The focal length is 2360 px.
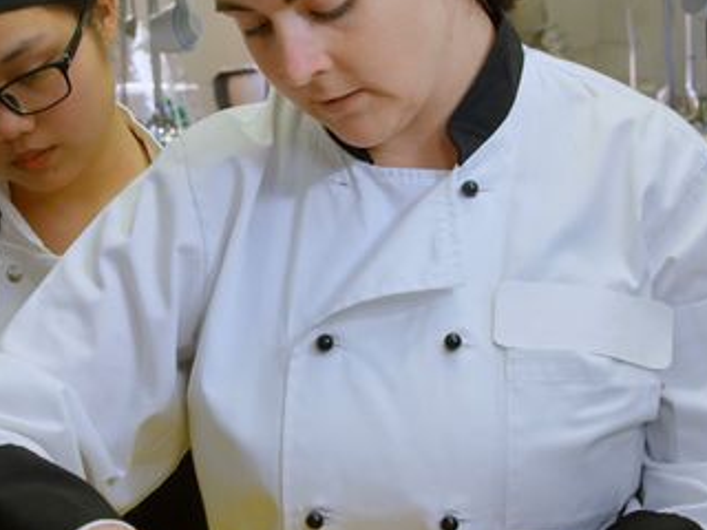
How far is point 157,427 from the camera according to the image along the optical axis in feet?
6.07

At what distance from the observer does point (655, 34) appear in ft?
22.0

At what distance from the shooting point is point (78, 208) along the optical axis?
2.22 m

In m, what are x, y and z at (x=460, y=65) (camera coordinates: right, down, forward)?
(0.08, -0.15, 1.78)

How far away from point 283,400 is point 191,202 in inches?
7.3

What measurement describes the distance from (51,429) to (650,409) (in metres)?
0.44

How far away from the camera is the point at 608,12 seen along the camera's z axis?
6.67m

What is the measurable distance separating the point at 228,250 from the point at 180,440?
174mm

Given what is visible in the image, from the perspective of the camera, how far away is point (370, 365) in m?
1.73

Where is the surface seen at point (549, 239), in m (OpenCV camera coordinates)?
(0.14, -0.02, 1.74)

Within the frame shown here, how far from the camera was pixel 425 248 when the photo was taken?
1743 mm

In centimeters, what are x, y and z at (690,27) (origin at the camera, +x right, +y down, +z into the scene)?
(68, -48, 474)

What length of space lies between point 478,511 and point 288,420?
15 cm

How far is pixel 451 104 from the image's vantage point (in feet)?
5.84

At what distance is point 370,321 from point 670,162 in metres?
0.26

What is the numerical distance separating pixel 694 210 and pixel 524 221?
13 centimetres

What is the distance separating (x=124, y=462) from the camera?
184 centimetres

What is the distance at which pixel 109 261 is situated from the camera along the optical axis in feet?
5.99
